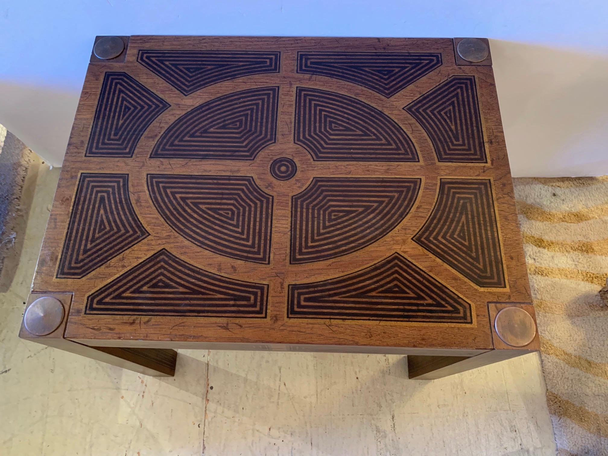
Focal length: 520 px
Width of the round brass disc at column 515, row 326 please. (in cm) Number only.
Answer:
5.0
real length of the wooden end table? (in cm) Number only.
Answer:
57.8
What depth does the camera see the round brass disc at column 515, row 326 at? (in cm) Number only.
Answer:
59.2
